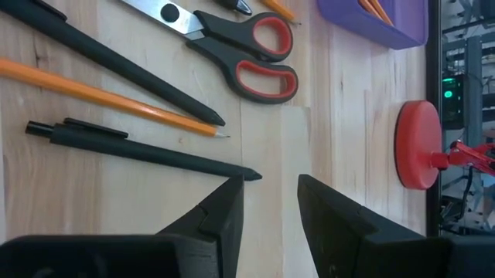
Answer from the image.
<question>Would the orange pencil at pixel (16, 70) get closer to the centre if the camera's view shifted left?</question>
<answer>yes</answer>
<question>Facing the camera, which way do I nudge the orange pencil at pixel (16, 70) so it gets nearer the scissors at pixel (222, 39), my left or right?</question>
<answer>left</answer>
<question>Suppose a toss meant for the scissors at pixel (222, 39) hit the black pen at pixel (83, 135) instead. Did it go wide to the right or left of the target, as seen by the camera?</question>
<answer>left</answer>
